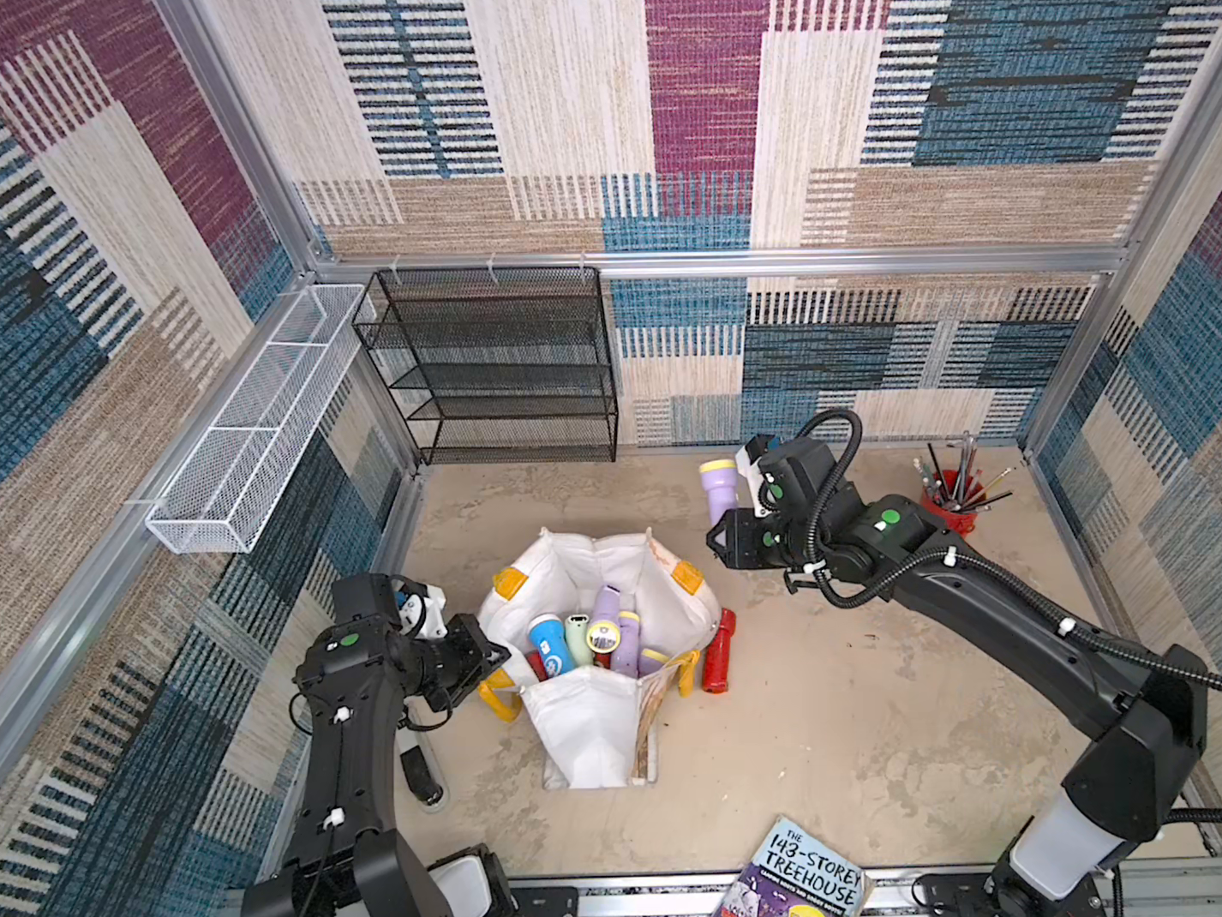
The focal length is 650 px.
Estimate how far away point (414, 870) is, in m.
0.424
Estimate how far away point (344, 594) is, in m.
0.650
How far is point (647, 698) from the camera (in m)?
0.797
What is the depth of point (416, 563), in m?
1.089
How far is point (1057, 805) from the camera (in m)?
0.560
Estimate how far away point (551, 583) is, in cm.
86.6
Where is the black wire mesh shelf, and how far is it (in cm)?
(478, 374), 113.2 cm
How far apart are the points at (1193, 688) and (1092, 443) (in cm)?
76.8
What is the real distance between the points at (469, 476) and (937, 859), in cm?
96.4
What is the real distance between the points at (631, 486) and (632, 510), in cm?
6.3
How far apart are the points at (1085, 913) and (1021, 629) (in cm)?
50.3
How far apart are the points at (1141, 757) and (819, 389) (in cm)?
84.8
